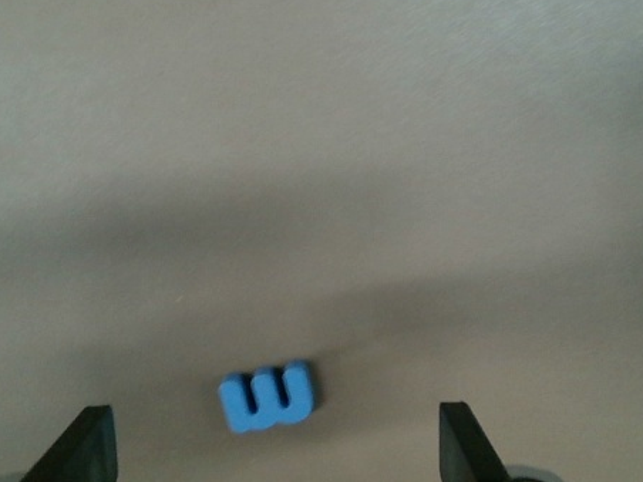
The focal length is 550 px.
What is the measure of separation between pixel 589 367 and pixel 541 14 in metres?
0.141

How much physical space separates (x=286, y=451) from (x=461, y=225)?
0.404 feet

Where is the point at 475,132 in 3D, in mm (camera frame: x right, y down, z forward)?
(59, -41, 209)

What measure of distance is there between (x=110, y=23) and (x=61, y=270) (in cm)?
10.2

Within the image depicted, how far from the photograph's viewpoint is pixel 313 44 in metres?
0.203

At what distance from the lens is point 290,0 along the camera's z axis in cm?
20.0

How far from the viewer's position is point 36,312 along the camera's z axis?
9.17 inches

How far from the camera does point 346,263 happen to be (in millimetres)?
223

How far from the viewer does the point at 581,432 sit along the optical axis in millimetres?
235

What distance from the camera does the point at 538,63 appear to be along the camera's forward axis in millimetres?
201

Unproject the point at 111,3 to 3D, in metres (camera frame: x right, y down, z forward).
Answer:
(-0.079, -0.090, 0.202)

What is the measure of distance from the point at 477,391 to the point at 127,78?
7.46 inches

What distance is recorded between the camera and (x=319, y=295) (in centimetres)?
22.6

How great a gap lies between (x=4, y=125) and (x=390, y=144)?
0.153m

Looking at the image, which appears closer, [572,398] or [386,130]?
[386,130]

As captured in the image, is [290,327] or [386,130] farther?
[290,327]

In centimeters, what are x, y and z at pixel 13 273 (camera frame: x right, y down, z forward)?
(-12.9, 1.4, 22.9)

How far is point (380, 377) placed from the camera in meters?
0.234

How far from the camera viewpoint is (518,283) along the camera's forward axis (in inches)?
8.72

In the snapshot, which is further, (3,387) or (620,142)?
(3,387)

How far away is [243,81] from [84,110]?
0.211ft
